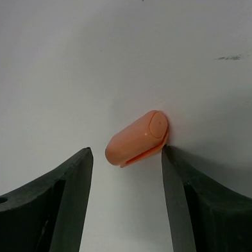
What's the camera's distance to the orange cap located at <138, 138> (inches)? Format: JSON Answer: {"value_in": 5.5}
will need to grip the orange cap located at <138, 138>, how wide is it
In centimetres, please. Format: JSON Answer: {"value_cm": 2.1}
